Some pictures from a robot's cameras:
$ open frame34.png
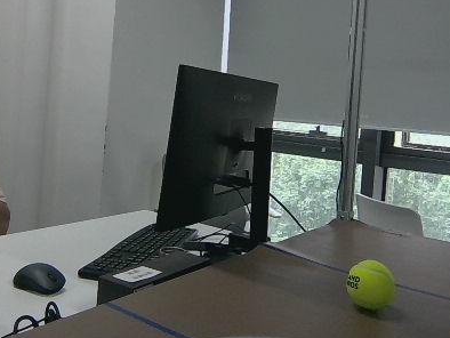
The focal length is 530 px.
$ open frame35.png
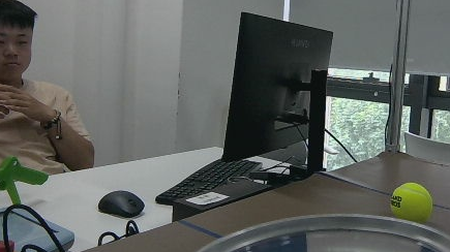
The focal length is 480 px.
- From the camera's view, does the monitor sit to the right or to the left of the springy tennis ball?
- left
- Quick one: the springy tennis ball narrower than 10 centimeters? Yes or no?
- yes
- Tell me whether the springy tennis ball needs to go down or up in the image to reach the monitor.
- up
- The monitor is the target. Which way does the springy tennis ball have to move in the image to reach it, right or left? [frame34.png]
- left
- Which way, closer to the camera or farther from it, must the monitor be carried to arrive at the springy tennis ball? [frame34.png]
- closer
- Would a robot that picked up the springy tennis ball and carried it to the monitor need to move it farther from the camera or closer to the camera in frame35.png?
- farther
